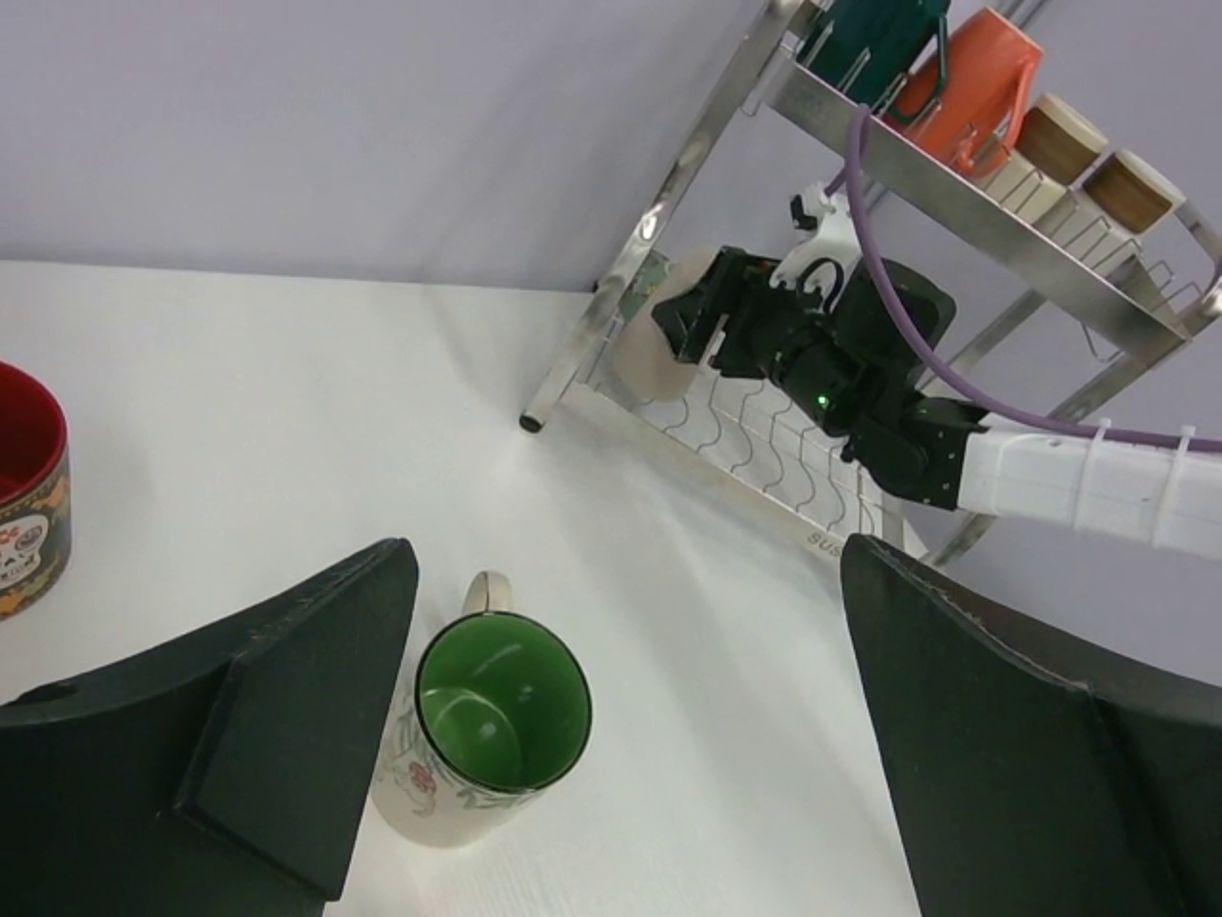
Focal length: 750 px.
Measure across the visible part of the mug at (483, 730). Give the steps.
Actual size: about 14.1 cm
Edge pixels: (408, 838), (551, 635)
Size in pixels = sqrt((551 - 408)^2 + (838 - 635)^2) = 248 px
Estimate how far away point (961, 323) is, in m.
0.888
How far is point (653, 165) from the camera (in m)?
0.770
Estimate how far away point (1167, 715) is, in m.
0.061
